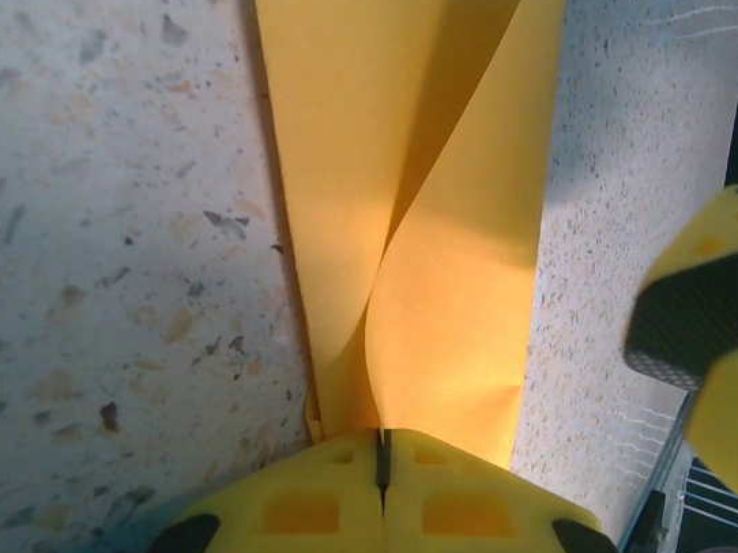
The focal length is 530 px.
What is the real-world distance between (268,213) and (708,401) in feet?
0.20

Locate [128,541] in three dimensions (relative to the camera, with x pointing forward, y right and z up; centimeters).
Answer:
(6.4, -2.9, -3.2)

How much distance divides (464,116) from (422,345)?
44mm

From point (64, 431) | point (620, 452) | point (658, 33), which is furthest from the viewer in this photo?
point (620, 452)

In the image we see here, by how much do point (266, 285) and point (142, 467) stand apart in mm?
27

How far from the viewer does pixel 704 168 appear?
370mm

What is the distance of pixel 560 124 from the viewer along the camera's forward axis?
146 mm

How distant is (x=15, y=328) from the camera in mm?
51

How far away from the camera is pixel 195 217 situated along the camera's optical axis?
0.208 feet

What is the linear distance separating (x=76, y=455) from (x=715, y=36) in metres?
0.39

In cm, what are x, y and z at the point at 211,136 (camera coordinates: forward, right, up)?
(6.3, -1.9, 1.7)

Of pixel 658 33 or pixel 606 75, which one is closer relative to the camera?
pixel 606 75

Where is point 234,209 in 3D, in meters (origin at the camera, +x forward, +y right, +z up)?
(0.068, -0.017, 0.009)

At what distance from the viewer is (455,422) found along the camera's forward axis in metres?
0.12

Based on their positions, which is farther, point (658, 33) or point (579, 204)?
point (658, 33)

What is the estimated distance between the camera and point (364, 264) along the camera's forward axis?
0.281 ft

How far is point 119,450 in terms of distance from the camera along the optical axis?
0.201 feet

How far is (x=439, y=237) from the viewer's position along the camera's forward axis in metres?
0.10

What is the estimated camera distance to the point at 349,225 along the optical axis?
82 mm

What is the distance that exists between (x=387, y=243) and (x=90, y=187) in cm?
4.9

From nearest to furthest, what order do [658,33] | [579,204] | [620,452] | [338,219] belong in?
[338,219] → [579,204] → [658,33] → [620,452]

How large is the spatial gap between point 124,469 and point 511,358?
9.0 cm
